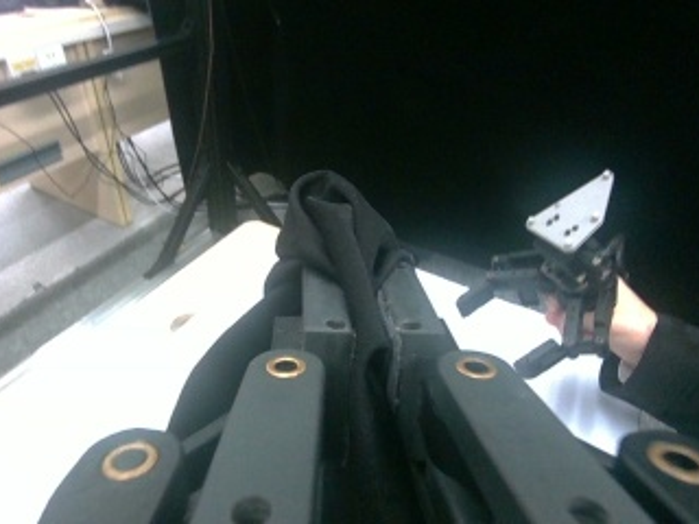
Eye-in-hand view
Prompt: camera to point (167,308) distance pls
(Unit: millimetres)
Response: Roughly 627 millimetres.

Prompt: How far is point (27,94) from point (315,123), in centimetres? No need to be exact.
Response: Roughly 80 centimetres.

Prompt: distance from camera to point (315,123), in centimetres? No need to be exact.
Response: Roughly 152 centimetres.

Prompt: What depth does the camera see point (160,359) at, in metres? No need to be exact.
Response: Roughly 0.54 metres.

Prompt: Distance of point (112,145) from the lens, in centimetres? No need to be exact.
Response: Roughly 159 centimetres.

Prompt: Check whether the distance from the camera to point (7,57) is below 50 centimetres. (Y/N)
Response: N.

